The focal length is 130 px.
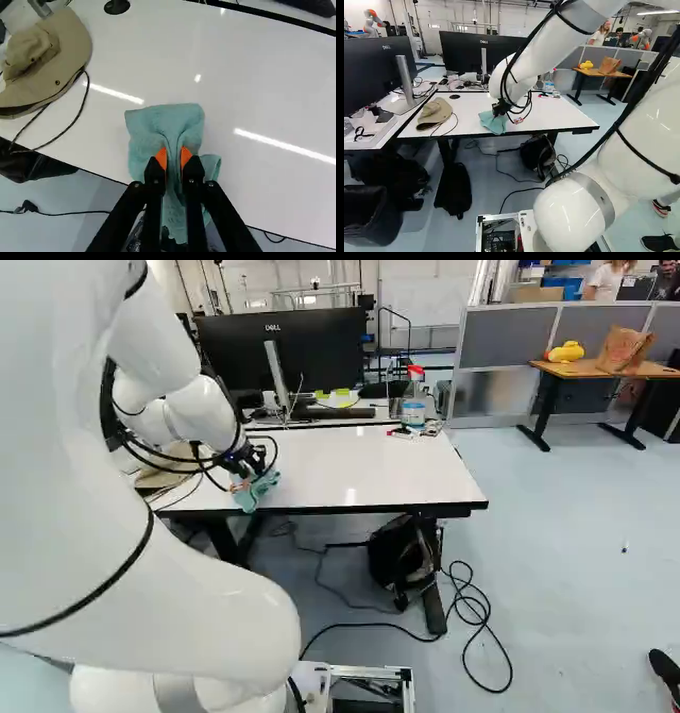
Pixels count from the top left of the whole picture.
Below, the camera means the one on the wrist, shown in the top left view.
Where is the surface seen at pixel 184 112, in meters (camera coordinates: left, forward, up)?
(-0.015, 0.158, 0.023)

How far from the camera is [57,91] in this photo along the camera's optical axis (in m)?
0.301

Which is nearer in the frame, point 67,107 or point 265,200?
point 265,200

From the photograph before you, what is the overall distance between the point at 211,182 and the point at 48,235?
135.3 centimetres

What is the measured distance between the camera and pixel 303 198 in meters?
0.231

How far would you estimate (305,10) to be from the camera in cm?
40.2

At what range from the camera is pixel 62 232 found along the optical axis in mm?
847

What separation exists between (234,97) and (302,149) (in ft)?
0.589

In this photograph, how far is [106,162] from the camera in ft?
0.850

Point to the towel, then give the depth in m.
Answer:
(165,120), 0.156 m

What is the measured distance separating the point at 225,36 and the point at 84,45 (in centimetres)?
40.7

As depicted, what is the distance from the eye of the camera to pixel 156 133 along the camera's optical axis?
0.153 metres

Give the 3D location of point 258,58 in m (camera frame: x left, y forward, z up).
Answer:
(-0.236, 0.339, 0.198)

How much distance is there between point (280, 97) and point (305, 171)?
0.566 feet

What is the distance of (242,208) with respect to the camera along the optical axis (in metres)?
0.229

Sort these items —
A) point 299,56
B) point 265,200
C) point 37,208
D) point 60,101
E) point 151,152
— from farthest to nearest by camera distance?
point 37,208 > point 299,56 > point 60,101 > point 265,200 > point 151,152

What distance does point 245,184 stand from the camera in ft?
0.795

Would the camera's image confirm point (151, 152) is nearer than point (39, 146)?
Yes
